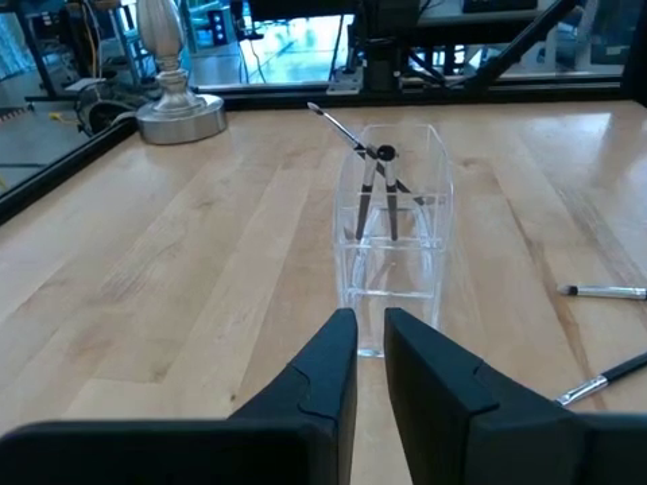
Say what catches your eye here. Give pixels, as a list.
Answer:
- small clear plastic tray [392,222]

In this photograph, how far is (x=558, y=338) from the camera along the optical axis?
0.836ft

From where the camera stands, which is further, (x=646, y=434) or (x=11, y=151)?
(x=11, y=151)

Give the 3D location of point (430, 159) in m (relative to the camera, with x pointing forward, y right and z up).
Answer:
(0.484, 0.118, 0.092)

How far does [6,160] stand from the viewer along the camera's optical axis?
9.023 ft

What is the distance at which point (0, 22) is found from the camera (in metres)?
3.487

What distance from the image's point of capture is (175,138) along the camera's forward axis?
1.930 feet

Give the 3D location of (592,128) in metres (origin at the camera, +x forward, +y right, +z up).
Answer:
(0.536, 0.331, 0.140)

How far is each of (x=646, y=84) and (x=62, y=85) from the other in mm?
3942

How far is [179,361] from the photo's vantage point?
10.29 inches

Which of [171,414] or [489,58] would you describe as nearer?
[171,414]

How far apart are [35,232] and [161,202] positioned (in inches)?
4.63

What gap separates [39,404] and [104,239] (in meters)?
0.182

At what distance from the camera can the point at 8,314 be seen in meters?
0.310

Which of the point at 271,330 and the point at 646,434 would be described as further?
the point at 271,330

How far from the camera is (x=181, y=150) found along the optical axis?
0.569m

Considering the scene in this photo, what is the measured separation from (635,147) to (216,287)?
47.3 cm

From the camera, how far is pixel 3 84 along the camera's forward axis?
3721 mm
